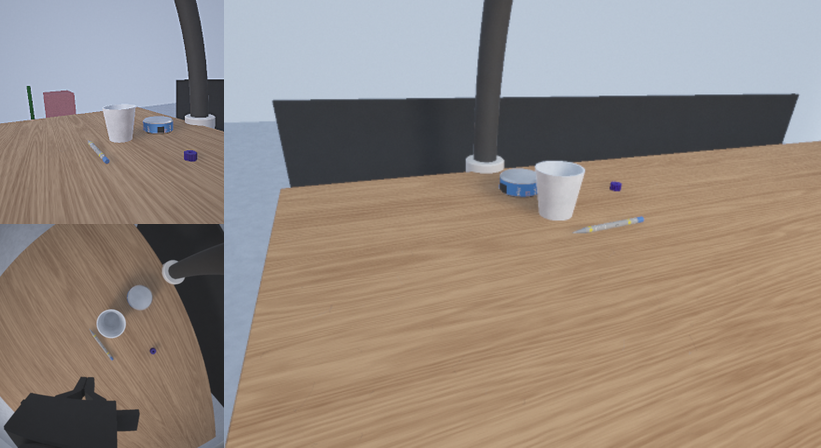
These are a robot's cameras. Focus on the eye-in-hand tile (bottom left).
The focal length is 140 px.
Q1. Tell me how far into the scene the pen @ column 102, row 345 sits, measured from the camera. Say it as you would aloud.
A1. Fifty centimetres

Q2. How far does the camera sit from the spot at column 198, row 304? Say it as you would aloud.
A2. Seventy-four centimetres

Q3. What's the camera depth reading for the spot at column 190, row 338? Say it as you would aloud.
A3. Fifty centimetres

Q4. Straight-line distance, the cup @ column 111, row 323 to the gear @ column 152, row 351? Say it as you would aloud.
A4. Nineteen centimetres

Q5. How far is the spot at column 87, row 328 from me, looking through this camera? Say it as you would aloud.
A5. Forty-nine centimetres

